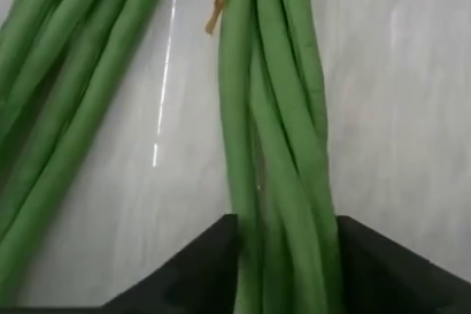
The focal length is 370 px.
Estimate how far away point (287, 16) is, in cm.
12.1
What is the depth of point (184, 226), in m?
0.118
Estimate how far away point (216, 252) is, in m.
0.079
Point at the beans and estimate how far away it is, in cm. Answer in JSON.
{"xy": [285, 257], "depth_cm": 10.5}
